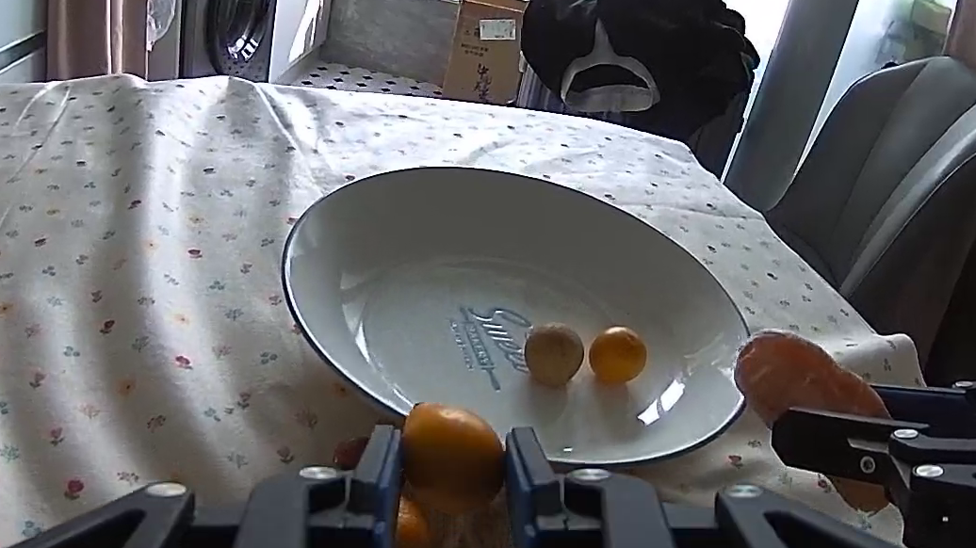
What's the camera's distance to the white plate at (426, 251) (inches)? I'd say 14 inches.
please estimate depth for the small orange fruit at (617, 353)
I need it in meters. Somewhere near 0.29 meters.
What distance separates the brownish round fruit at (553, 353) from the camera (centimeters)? The brownish round fruit at (553, 353) sits about 29 centimeters away.
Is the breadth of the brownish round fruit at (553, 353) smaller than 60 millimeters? yes
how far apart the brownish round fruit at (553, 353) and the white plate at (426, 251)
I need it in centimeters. Roughly 9 centimeters.
